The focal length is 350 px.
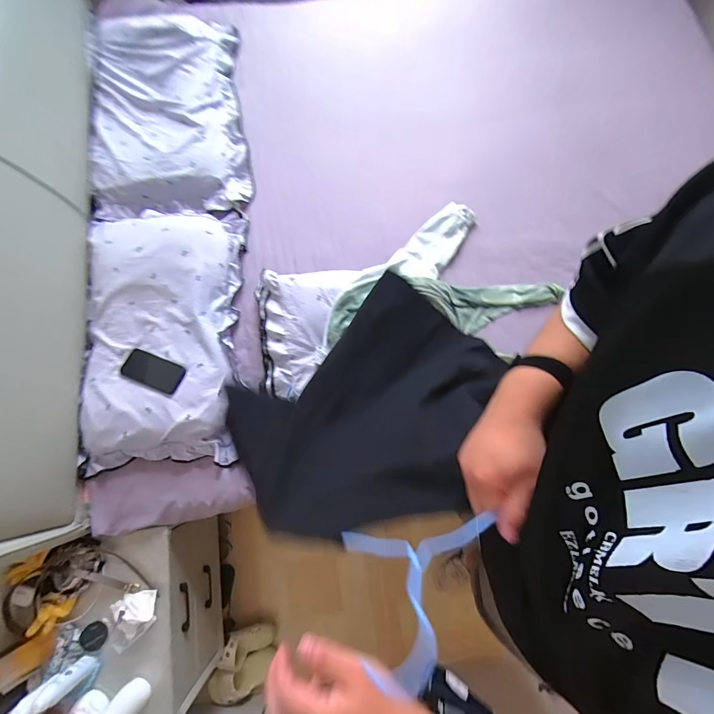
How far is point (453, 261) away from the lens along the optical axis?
3.539 feet

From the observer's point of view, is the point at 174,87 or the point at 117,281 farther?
the point at 174,87

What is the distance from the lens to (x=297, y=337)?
92.5 centimetres

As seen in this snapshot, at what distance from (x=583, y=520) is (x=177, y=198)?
51.83 inches

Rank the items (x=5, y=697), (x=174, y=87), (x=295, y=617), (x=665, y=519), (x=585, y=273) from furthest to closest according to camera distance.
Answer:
(x=295, y=617), (x=174, y=87), (x=5, y=697), (x=585, y=273), (x=665, y=519)

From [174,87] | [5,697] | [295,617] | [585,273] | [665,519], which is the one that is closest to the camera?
[665,519]

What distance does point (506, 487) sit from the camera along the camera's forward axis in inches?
13.57

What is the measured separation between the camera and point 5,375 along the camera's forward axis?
0.825 meters

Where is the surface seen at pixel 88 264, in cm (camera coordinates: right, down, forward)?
(-79.9, -27.5, 104.1)

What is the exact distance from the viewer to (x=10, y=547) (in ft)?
2.432

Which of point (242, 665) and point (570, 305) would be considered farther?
point (242, 665)

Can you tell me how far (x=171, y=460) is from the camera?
95.0 cm

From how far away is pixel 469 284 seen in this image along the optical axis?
1.097 m

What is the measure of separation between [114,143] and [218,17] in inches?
30.39

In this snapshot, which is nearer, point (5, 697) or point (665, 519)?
point (665, 519)

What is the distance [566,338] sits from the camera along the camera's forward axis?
0.392 metres

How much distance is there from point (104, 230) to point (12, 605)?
1.036 m

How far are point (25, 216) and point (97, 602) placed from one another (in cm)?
99.6

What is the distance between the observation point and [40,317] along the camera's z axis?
903 mm

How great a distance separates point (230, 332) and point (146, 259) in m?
0.315

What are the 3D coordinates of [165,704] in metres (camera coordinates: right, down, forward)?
(-0.464, 0.845, 0.850)

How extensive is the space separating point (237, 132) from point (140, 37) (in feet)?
1.604

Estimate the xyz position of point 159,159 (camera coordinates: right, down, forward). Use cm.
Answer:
(-62.8, -62.8, 111.4)
